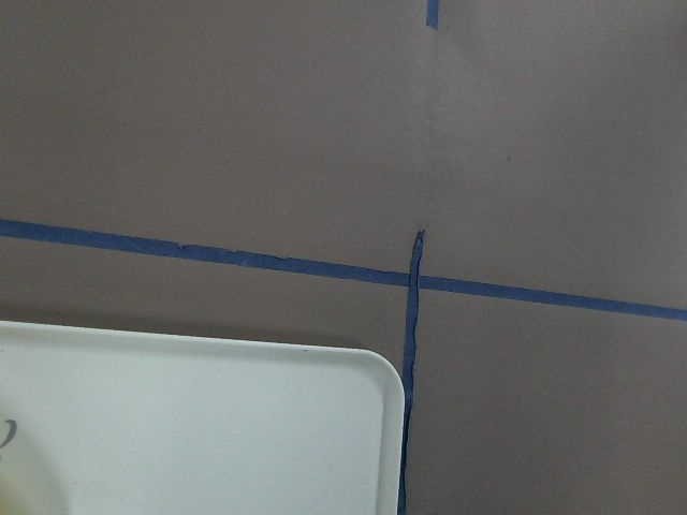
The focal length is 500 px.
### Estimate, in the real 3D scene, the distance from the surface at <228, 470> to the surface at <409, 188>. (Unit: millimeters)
About 232 millimeters.

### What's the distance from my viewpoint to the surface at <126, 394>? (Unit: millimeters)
About 298 millimeters.

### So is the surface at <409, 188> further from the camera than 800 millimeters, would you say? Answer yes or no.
No.

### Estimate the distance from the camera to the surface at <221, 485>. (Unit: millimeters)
About 309 millimeters.

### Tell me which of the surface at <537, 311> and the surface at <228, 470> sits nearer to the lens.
The surface at <228, 470>.

